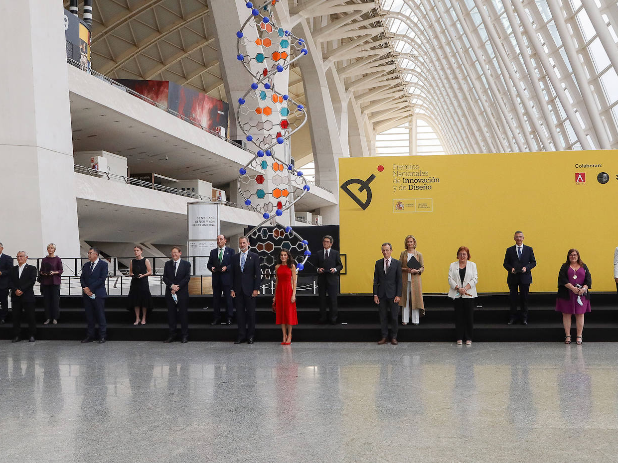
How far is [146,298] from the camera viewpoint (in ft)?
38.0

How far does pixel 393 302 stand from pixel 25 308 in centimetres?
679

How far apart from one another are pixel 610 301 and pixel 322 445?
8.62m

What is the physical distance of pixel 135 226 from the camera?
1083 inches

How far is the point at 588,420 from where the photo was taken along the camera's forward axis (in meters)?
5.23

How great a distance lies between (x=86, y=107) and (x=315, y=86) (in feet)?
89.0

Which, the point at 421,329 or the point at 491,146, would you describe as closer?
the point at 421,329

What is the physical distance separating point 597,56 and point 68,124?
14.2 metres

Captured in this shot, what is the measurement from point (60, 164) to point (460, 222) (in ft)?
32.6

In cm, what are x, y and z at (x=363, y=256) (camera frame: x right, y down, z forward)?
(113, 51, 1237)

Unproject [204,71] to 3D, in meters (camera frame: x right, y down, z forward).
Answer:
(-9.26, -14.21, 52.80)

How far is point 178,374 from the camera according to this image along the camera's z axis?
7688mm

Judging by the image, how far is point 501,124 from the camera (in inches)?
1254

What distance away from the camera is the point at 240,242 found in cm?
1049

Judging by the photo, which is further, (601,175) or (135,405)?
(601,175)

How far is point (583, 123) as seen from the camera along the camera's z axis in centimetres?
1946

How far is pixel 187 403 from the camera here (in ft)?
20.2

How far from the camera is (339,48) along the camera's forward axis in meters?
46.6

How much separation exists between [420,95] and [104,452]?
72.8 m

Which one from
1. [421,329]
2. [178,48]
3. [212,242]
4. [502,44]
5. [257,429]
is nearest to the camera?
[257,429]

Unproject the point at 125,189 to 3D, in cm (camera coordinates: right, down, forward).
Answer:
(-650, -149, 2116)

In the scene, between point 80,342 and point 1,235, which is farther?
point 1,235

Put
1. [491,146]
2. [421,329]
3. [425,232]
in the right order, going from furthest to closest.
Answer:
[491,146]
[425,232]
[421,329]
